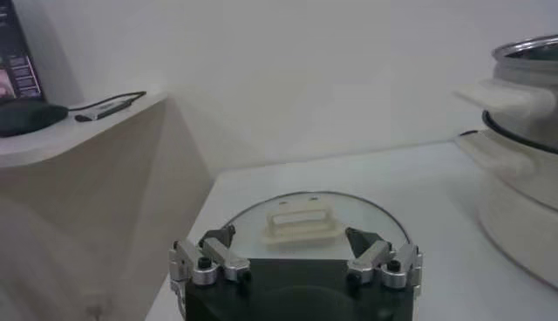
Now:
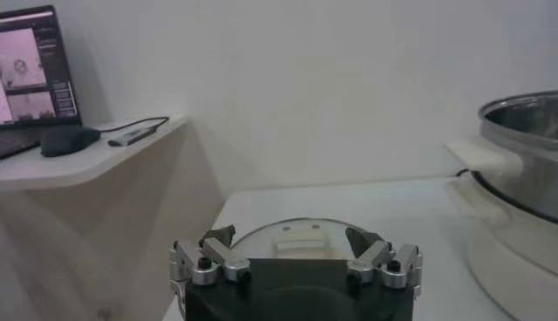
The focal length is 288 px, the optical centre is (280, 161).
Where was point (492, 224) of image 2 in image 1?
[514, 176]
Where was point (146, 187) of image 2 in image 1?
[127, 172]
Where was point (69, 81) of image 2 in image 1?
[27, 56]
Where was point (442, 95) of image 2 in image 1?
[440, 53]
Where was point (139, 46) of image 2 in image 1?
[106, 14]
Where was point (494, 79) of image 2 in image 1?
[495, 33]
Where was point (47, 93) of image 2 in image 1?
[4, 71]
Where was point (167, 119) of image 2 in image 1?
[144, 93]
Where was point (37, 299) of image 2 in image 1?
[20, 300]
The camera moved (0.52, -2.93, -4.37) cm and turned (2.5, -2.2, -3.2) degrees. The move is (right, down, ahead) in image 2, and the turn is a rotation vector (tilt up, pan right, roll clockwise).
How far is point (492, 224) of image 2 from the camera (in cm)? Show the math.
Match in image 1: (514, 176)
Lens distortion: small
With the camera's turn undone = (514, 176) rotated by (-2.5, 2.2, 3.2) degrees = (532, 203)
Disparity in x = 532 - 492 = 40 px
Pixels from centre = 532 - 280 = 252 px
Depth = (focal length × move right - pixels from centre × move ahead) / disparity = (288 × 0.52 - 252 × (-4.37)) / 40 = (149.76 - (-1101.24)) / 40 = 1251 / 40 = 31.3 cm
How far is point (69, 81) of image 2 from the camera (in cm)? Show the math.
Match in image 1: (27, 56)
Lens distortion: small
With the camera's turn undone = (27, 56) rotated by (-2.5, 2.2, 3.2) degrees = (55, 60)
Disparity in y = 60 - 81 = -21 px
Pixels from centre = 60 - 161 = -101 px
Depth = (focal length × move down - pixels from centre × move ahead) / disparity = (288 × (-2.93) - (-101) × (-4.37)) / (-21) = (-843.84 - 441.37) / (-21) = -1285.21 / (-21) = 61.2 cm
